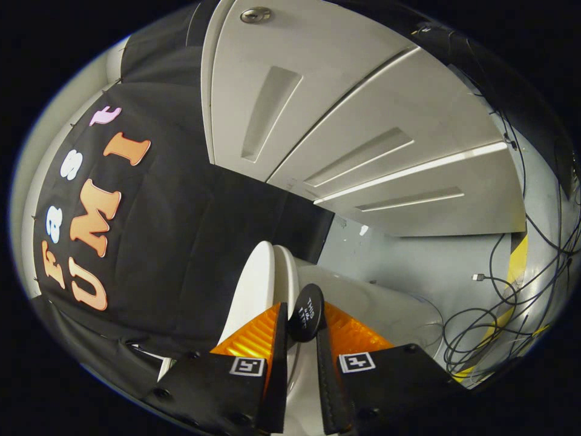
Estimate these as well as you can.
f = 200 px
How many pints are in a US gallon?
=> Eight pints
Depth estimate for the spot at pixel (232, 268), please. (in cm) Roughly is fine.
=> 102
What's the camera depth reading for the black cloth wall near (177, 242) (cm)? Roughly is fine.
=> 90
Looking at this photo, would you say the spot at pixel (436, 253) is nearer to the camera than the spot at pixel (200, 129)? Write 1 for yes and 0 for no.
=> 1
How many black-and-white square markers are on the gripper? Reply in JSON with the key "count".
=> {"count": 2}
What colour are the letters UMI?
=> The letters UMI are orange.
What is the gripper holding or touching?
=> A small black oval object
